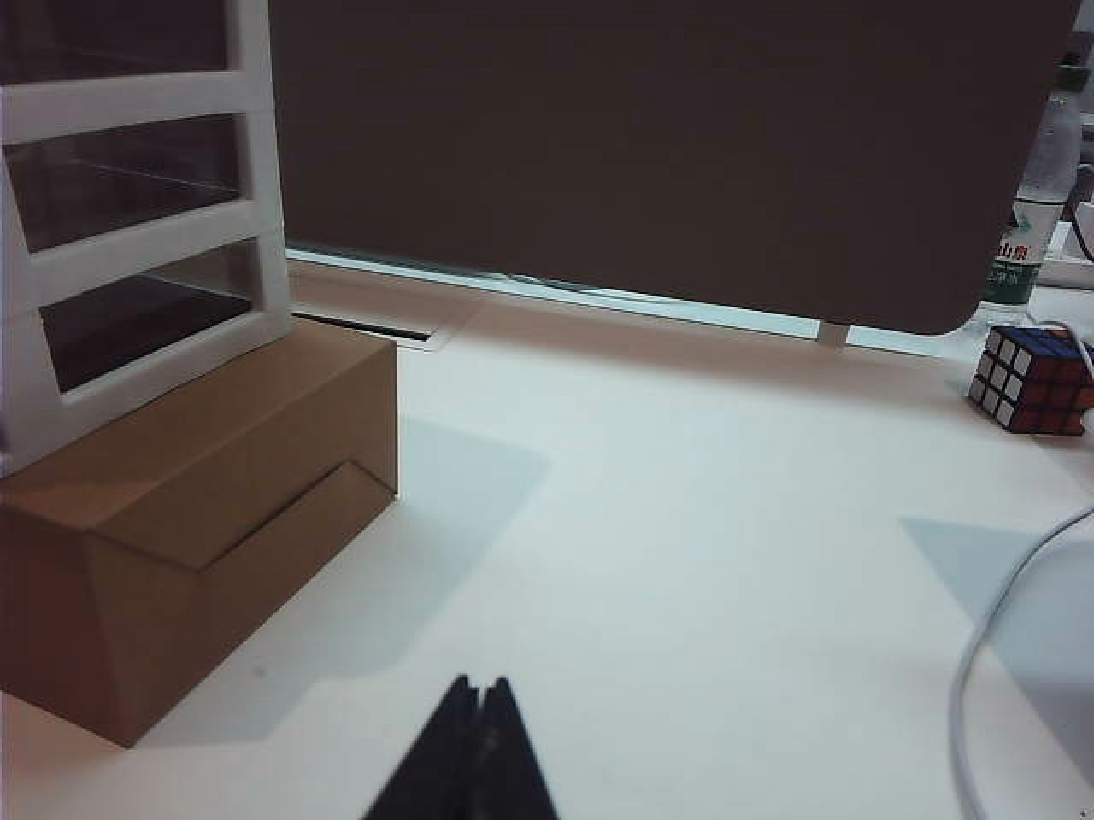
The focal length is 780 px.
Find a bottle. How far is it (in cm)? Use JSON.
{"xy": [1033, 207], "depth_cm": 69.4}
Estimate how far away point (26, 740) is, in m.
0.27
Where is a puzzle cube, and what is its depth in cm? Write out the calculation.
Location: (1029, 380)
Edges: (1029, 432), (1034, 326)
Span in pixels = √((1034 − 1029)² + (432 − 326)²) = 106 px
Physical span ≈ 7.8 cm
Depth = focal length × physical span / span in pixels = 780 × 7.8 / 106 = 57.4 cm
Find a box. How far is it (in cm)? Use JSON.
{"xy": [188, 496], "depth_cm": 26.9}
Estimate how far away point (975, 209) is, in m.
0.58
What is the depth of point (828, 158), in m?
0.59
